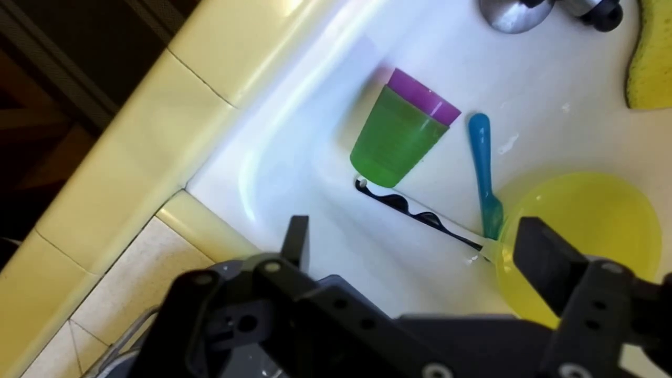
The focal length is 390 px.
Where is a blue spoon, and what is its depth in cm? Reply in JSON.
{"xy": [482, 163], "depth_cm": 42.8}
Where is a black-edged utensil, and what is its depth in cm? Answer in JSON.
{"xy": [414, 212], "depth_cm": 44.1}
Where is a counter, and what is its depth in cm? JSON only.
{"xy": [130, 151], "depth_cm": 24.9}
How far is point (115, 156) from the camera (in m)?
0.250
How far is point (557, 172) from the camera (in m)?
0.430
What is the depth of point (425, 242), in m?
0.449
